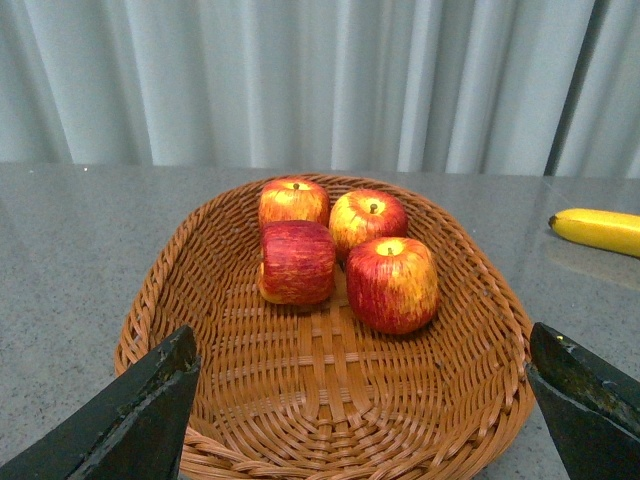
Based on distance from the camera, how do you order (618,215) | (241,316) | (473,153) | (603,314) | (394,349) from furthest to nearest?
1. (473,153)
2. (618,215)
3. (603,314)
4. (241,316)
5. (394,349)

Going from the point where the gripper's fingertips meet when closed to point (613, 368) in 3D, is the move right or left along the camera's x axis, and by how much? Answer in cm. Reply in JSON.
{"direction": "right", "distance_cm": 5.1}

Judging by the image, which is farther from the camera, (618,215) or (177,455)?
(618,215)

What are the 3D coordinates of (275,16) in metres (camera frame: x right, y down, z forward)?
(-0.062, -0.325, 0.562)

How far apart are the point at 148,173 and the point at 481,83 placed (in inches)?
20.95

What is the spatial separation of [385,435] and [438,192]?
0.430m

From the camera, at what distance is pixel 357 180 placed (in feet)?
1.390

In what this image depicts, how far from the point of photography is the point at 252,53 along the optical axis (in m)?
0.570

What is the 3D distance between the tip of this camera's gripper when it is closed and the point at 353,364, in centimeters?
18.3

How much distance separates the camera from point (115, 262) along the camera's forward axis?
406 millimetres

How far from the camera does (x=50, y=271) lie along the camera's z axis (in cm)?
39.2

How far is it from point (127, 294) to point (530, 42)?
2.063 ft

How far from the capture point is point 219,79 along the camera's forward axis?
24.46 inches

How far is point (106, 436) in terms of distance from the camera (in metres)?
0.065

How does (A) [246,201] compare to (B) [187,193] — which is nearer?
(A) [246,201]

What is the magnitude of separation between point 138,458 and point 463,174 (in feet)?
2.157

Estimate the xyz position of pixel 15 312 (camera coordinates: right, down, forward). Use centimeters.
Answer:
(-26.0, 5.7, 33.9)

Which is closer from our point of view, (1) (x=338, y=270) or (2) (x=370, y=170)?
(1) (x=338, y=270)

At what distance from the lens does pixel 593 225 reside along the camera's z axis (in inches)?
16.96

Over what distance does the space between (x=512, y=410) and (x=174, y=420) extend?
0.156m

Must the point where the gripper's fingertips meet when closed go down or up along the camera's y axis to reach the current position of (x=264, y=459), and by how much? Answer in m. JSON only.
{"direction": "down", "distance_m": 0.093}

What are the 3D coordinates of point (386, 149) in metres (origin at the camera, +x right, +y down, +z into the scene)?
(0.112, -0.161, 0.670)

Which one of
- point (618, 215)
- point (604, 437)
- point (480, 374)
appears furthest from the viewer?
point (618, 215)

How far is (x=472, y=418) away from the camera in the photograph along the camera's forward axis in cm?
18.9

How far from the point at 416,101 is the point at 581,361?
582mm

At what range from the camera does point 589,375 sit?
79 millimetres

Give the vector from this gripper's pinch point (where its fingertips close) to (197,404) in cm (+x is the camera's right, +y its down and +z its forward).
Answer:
(-7.9, 7.0, 12.6)
